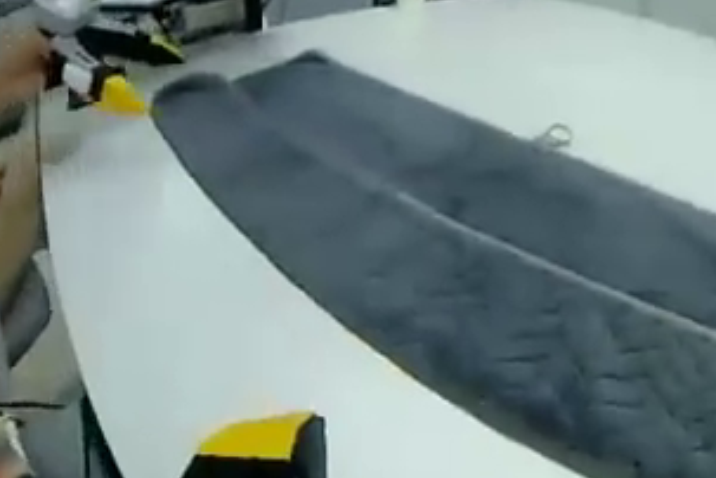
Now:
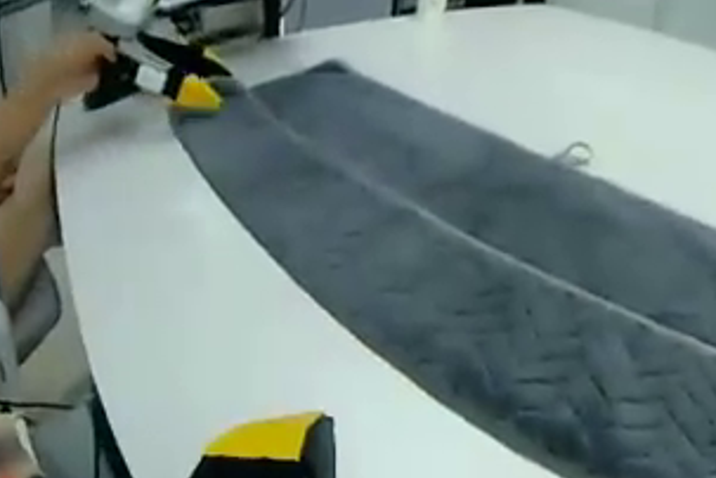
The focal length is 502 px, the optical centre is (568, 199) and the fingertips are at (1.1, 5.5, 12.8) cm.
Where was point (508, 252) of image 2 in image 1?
[486, 232]
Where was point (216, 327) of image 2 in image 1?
[202, 319]
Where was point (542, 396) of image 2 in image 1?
[522, 374]
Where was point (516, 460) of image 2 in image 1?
[499, 440]
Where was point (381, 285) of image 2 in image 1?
[362, 270]
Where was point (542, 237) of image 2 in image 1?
[521, 218]
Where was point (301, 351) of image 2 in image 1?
[287, 341]
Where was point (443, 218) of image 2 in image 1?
[422, 202]
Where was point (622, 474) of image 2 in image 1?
[605, 451]
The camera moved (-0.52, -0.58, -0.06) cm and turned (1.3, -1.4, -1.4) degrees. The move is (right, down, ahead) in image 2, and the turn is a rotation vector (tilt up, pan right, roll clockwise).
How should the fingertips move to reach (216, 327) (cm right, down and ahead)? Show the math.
Match in image 1: (202, 319)
Lens distortion: too large to triangulate
Depth by eye: about 21.4 cm
Right of the camera: about -18.9 cm
Down from the camera: about 6.9 cm
Offset = (right, down, depth) - fingertips = (-18.9, 6.9, 21.4) - (1.1, 5.5, 12.8) = (-20.0, 1.4, 8.6) cm
Between the fingers? no
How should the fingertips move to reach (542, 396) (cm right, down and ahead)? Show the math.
Match in image 1: (522, 374)
Lens distortion: too large to triangulate
Depth by eye: about 21.7 cm
Right of the camera: about -1.2 cm
Down from the camera: about 9.0 cm
Offset = (right, down, depth) - fingertips = (-1.2, 9.0, 21.7) - (1.1, 5.5, 12.8) = (-2.3, 3.5, 8.9) cm
Between the fingers? no
